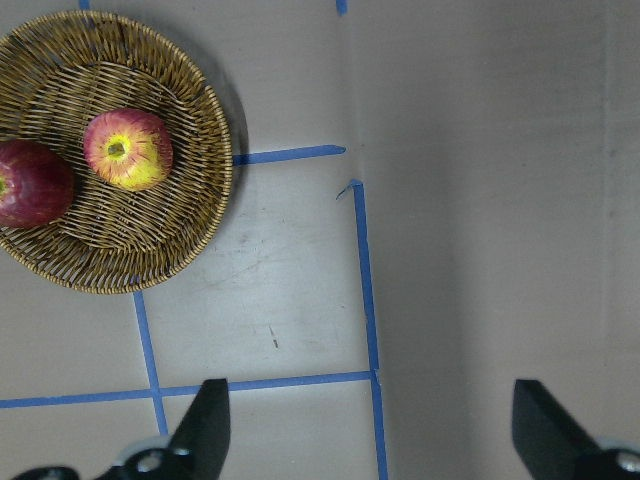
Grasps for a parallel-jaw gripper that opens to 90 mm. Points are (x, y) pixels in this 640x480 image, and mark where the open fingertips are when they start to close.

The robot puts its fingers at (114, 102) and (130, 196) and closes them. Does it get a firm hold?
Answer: Yes

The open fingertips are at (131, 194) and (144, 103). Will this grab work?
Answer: Yes

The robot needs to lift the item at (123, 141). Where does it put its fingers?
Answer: [[124, 97], [139, 200]]

